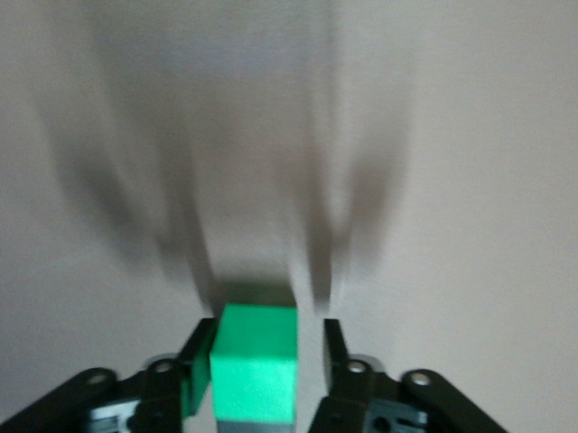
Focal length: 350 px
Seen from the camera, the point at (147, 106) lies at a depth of 0.132 m.
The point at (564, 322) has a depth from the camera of 0.170 m.
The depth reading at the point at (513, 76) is 0.125 m.
